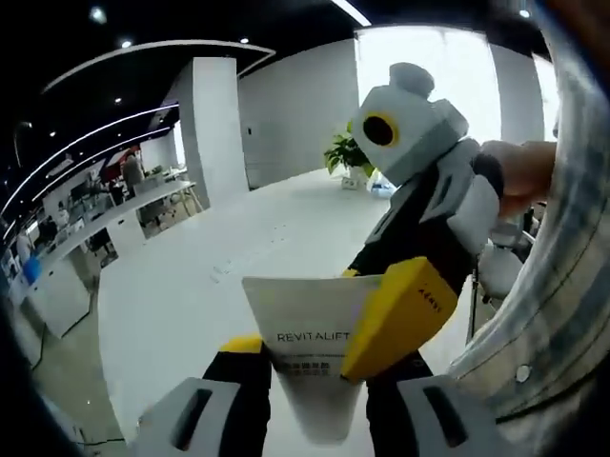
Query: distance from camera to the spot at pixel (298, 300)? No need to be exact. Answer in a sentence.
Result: Looking through the camera, the spot at pixel (298, 300) is about 8 cm away.
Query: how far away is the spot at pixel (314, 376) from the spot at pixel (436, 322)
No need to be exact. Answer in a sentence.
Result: The spot at pixel (436, 322) and the spot at pixel (314, 376) are 6 cm apart.
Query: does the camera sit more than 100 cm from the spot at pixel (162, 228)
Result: yes
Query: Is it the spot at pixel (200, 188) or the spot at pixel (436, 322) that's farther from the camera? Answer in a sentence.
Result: Comparing the spot at pixel (436, 322) and the spot at pixel (200, 188), the more distant object is the spot at pixel (200, 188).
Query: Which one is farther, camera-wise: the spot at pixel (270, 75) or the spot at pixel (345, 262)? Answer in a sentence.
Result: Of the spot at pixel (270, 75) and the spot at pixel (345, 262), the camera is farther from the spot at pixel (270, 75).
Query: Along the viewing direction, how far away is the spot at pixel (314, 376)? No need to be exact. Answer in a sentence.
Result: The estimated depth of the spot at pixel (314, 376) from the camera is 8 cm.
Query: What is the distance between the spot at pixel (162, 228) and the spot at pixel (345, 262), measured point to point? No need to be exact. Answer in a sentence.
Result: The segment joining the spot at pixel (162, 228) and the spot at pixel (345, 262) has a length of 301 cm.
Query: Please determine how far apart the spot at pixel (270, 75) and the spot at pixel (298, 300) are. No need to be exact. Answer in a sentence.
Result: The distance from the spot at pixel (270, 75) to the spot at pixel (298, 300) is 355 cm.
